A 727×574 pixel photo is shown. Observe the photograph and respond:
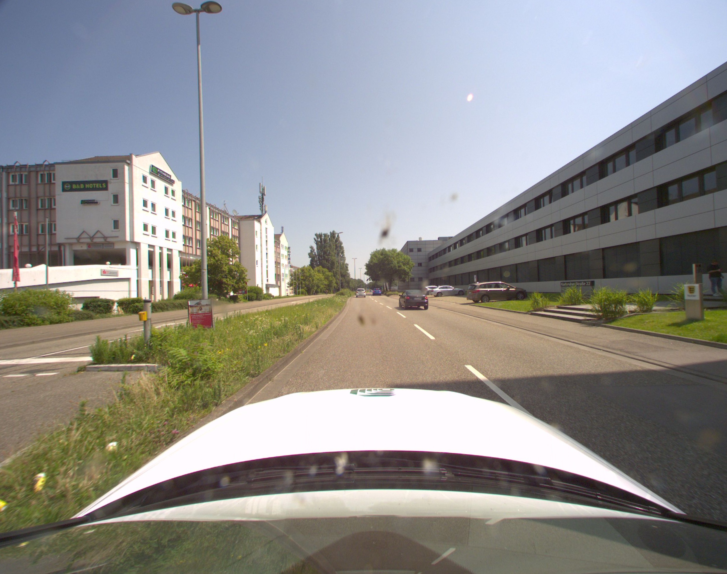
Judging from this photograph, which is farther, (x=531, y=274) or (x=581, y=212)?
(x=531, y=274)

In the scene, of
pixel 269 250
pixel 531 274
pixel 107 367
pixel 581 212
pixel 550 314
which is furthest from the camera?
pixel 269 250

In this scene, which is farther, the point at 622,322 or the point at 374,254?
the point at 374,254

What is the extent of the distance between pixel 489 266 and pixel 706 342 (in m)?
35.0

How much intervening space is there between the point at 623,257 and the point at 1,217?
61443 mm

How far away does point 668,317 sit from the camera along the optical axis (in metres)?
7.85

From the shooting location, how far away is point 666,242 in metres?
16.1

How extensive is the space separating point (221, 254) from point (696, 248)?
1629 inches

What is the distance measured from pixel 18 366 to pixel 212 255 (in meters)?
28.5

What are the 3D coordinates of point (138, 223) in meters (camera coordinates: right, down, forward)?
(-26.92, -7.13, 31.79)

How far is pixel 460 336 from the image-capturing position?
27.6ft

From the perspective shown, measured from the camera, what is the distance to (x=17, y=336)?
471 inches

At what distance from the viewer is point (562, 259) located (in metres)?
24.6

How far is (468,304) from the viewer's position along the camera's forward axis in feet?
70.4

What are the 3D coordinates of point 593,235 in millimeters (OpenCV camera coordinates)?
(17302, -3769, 20907)

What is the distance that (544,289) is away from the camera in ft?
88.6

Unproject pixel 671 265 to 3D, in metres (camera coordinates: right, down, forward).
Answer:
(17.60, -1.13, 15.79)

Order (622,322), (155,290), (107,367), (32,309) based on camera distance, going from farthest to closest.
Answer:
1. (155,290)
2. (32,309)
3. (622,322)
4. (107,367)

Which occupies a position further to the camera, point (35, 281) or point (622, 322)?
point (35, 281)

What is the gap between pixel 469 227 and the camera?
46512mm

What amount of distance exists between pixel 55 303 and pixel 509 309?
2581 centimetres

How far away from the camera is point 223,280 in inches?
1330

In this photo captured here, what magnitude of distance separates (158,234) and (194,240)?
7674 mm
